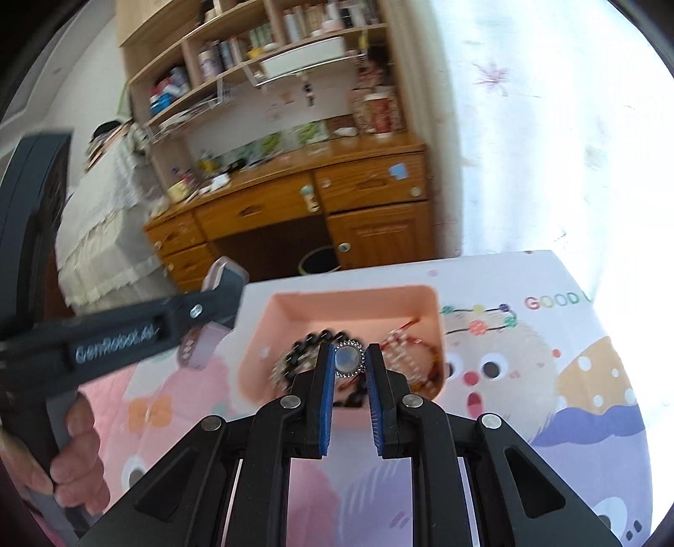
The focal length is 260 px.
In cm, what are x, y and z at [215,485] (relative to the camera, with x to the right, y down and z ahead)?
(-3.3, 4.9, 4.4)

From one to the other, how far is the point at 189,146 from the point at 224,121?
27.6 centimetres

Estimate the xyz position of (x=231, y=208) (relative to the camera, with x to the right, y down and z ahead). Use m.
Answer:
(-0.415, -0.285, 0.818)

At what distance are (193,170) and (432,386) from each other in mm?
1532

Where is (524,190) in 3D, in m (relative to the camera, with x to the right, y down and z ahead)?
(0.300, -0.169, 0.343)

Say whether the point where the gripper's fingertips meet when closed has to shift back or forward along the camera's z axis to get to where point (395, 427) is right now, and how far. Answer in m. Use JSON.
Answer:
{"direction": "back", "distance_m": 0.063}

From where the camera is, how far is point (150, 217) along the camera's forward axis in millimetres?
910

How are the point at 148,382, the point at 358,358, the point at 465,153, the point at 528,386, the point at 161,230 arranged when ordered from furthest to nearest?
the point at 161,230 → the point at 465,153 → the point at 148,382 → the point at 528,386 → the point at 358,358

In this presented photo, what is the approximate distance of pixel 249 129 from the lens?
3.556 feet

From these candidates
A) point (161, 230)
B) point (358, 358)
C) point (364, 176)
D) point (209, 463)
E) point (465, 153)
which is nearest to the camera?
point (209, 463)

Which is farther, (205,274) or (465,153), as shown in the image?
(205,274)

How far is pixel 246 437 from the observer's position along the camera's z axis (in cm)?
6.1

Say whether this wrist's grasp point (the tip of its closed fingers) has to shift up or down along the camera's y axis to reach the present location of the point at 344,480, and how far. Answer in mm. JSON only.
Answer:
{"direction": "down", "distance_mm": 116}

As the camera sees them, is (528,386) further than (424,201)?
No

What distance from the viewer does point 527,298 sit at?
0.830ft

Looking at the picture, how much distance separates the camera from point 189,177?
1.089 metres

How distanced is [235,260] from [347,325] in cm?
94.4

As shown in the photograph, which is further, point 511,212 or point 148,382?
point 511,212

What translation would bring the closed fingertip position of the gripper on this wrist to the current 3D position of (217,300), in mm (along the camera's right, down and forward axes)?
(-79, -30, 11)

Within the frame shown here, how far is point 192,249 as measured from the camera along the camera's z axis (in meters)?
0.941

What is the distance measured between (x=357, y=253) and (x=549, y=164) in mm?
700

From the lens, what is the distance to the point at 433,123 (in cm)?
56.7

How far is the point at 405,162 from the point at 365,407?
685mm

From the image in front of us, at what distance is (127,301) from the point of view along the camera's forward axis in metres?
1.060

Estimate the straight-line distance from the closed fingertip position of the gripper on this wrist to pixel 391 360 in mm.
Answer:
112

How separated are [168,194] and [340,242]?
2.752 feet

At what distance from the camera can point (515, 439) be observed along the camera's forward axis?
51 mm
